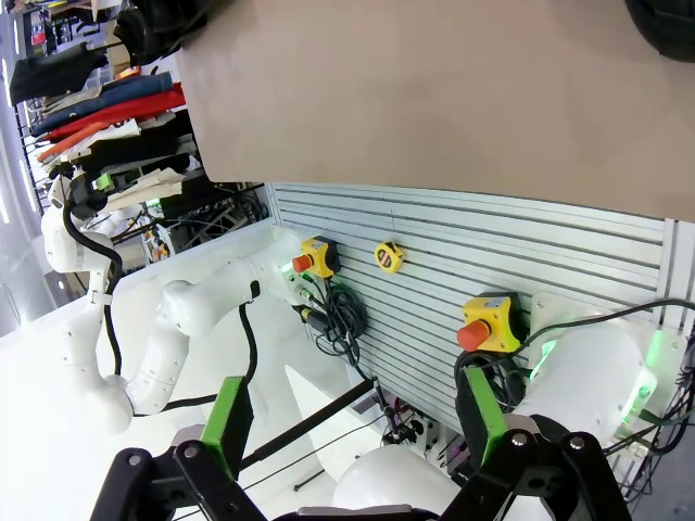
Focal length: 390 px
Distance of the spot at pixel x=551, y=206 from the lens? Round it.
Answer:
Around 47 centimeters
What distance separates the spot at pixel x=288, y=467 from the camera? Round it.
Answer:
Around 151 centimeters
Check the photo: how much farther is the spot at pixel x=105, y=77 than the spot at pixel x=318, y=15? Round it.
Answer:
Around 415 centimeters
What is the depth value of the spot at pixel x=571, y=282? Round it.
Answer:
Around 48 centimeters
what is distance of the spot at pixel x=79, y=118 to the camera
Round it.
Answer:
Around 141 centimeters
Let me check the distance from the spot at pixel x=551, y=206 to the spot at pixel x=125, y=493. Round it.
Answer:
Around 52 centimeters
Estimate depth: the spot at pixel x=125, y=493. Round it.
Answer:
Around 8 centimeters
